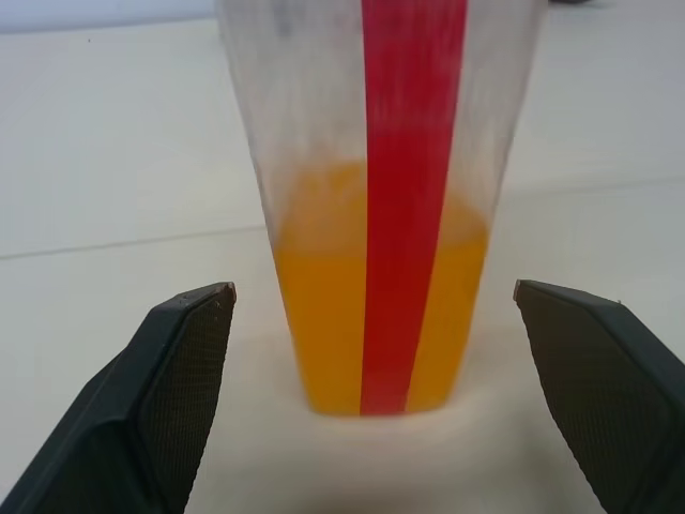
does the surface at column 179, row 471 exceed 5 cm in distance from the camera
yep
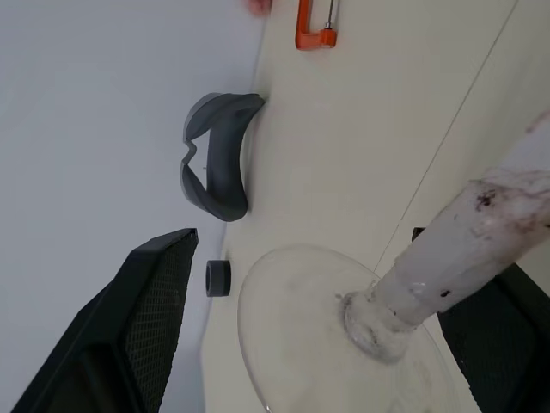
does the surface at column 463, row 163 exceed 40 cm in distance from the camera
nope
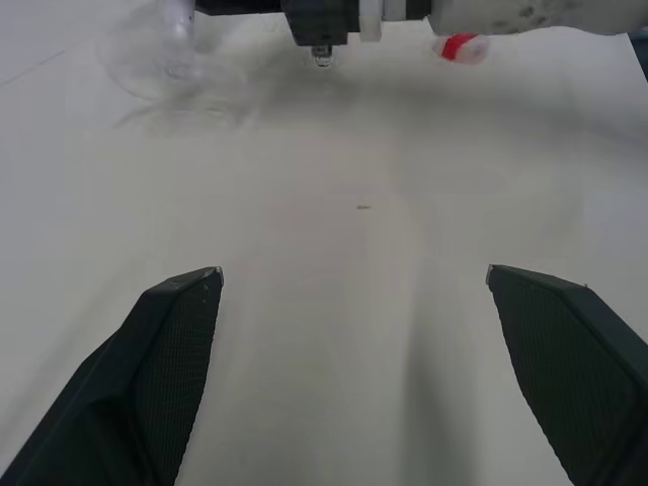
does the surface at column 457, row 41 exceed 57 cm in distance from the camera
nope
